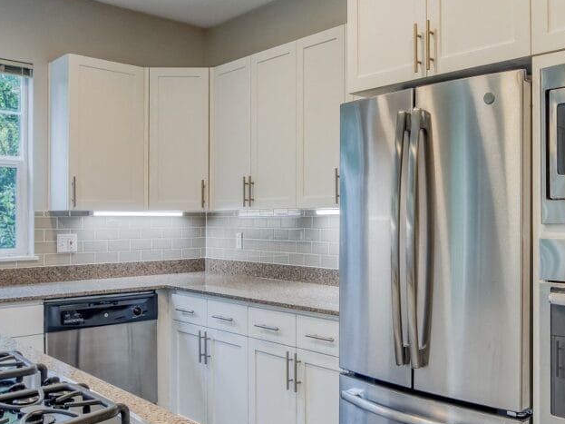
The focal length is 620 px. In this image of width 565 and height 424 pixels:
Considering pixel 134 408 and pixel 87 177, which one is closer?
pixel 134 408

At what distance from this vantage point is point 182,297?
12.4 feet

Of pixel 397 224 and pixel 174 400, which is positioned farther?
pixel 174 400

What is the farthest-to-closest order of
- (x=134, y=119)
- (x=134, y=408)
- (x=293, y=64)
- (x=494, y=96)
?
(x=134, y=119)
(x=293, y=64)
(x=494, y=96)
(x=134, y=408)

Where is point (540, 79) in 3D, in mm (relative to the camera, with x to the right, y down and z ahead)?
(811, -416, 1838)

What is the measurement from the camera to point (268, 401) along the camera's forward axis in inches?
120

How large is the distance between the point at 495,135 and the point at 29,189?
10.1ft

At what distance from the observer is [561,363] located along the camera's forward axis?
5.77 feet

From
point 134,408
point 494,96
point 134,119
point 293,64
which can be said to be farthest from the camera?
point 134,119

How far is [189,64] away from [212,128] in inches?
32.2

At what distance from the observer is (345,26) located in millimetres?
3046

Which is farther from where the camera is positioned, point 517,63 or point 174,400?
point 174,400

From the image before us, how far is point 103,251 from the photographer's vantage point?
4314mm

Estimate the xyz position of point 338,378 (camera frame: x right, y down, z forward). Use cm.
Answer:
(25, 71, 265)

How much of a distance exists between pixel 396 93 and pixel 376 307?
0.79 m

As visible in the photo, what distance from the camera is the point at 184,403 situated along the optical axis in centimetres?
373

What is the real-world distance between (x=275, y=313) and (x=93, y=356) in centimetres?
117

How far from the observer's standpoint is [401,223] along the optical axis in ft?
6.91

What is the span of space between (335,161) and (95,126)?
5.25ft

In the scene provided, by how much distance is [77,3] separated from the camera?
4.17m

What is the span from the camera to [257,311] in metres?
3.13

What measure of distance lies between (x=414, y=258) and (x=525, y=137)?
543mm

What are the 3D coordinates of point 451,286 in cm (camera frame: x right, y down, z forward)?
(57, 25, 200)
